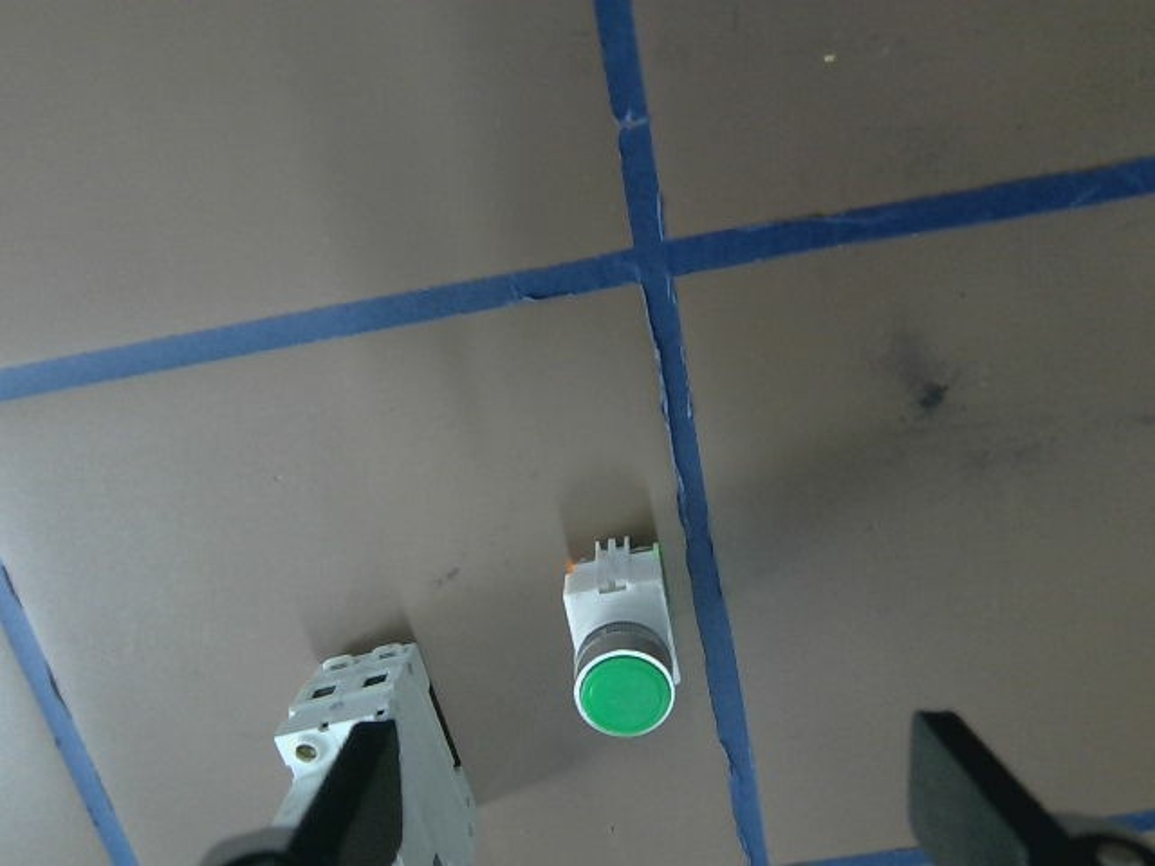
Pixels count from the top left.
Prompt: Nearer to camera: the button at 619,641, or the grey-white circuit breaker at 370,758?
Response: The grey-white circuit breaker

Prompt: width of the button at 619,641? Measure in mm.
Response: 30 mm

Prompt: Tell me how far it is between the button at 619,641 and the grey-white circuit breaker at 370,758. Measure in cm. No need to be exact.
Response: 11 cm

